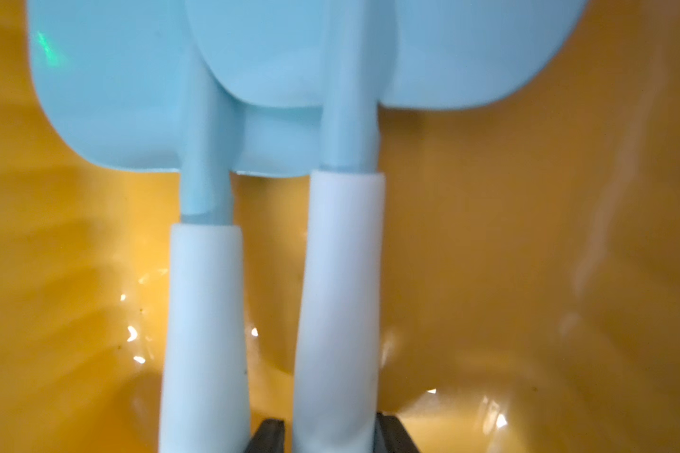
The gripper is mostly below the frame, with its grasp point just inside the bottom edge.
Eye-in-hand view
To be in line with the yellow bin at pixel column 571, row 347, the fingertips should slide 6.3 centimeters to the right.
